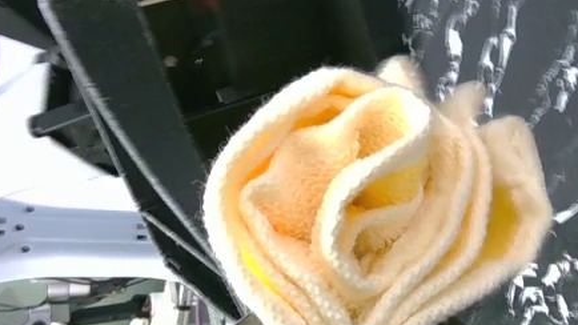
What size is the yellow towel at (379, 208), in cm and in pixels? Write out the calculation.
Real size ≈ 5.4 cm
Edge pixels: (286, 88), (459, 311)
Size in pixels = √((459 - 286)² + (311 - 88)²) = 282 px
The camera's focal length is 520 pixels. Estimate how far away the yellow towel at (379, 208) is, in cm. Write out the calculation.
Distance = focal length × real size / size in pixels = 520 × 5.4 / 282 = 10.0 cm
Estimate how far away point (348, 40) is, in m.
0.167
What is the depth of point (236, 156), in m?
0.095
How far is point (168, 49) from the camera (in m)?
0.167
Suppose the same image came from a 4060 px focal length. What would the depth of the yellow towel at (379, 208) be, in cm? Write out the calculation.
Distance = focal length × real size / size in pixels = 4060 × 5.4 / 282 = 77.7 cm
